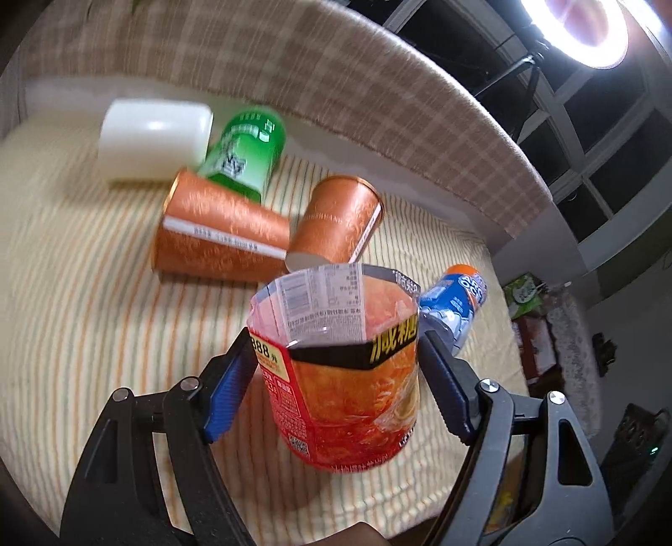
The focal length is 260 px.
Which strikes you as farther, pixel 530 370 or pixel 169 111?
pixel 530 370

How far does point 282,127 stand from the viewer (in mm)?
233

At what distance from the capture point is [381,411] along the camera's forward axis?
0.089m

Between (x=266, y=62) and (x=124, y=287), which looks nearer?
(x=124, y=287)

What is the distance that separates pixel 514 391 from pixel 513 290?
1.648 feet

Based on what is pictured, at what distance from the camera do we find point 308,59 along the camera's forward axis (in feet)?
0.632

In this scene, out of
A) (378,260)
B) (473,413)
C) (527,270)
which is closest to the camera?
(473,413)

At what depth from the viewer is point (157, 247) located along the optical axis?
121mm

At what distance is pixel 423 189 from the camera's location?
1.195ft

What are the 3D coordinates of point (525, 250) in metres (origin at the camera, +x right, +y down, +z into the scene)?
(0.510, -0.041, 0.561)

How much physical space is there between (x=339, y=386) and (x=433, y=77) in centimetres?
29.7

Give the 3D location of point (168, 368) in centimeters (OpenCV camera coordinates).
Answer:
(-11.0, 6.8, 13.3)

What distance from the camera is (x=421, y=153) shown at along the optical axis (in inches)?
11.99

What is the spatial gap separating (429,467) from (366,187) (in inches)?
10.75

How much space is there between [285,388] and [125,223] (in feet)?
0.615

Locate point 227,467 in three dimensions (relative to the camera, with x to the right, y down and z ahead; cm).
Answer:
(-7.0, 12.9, 11.6)

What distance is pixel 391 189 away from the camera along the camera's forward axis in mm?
362

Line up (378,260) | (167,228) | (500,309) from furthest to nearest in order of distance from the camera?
(500,309) > (378,260) > (167,228)

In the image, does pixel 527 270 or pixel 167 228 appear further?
pixel 527 270

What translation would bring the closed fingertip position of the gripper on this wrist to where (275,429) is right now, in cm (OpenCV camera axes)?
(-4.2, 7.8, 1.7)

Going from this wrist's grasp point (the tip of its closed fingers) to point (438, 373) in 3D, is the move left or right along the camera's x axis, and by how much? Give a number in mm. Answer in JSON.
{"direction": "right", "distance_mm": 39}

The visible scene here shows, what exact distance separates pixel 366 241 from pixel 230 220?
0.111 m

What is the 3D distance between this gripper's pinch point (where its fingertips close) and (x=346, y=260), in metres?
0.073

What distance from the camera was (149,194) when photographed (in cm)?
18.1

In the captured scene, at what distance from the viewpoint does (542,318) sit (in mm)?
760

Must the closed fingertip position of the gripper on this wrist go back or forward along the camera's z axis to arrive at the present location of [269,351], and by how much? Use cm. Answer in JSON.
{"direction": "back", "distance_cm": 4.3}

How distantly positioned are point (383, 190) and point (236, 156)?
239 millimetres
